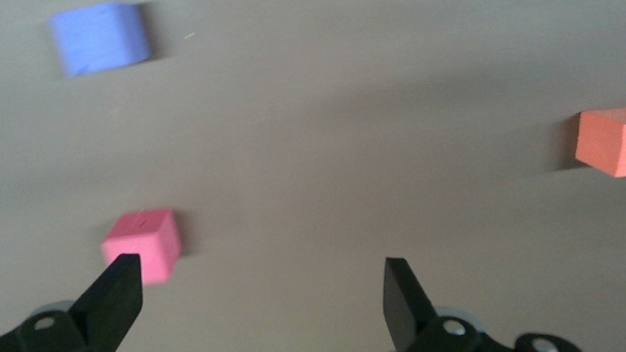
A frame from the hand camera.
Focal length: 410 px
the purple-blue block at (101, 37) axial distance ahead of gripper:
0.229 meters
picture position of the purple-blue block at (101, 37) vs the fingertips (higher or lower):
higher
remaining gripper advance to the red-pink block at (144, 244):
0.271 meters
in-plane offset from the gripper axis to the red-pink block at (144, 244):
0.147 meters to the left, then 0.090 meters down
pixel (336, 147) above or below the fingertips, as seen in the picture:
above
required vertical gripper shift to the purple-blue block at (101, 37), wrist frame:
0.124 meters up
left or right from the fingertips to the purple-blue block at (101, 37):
left
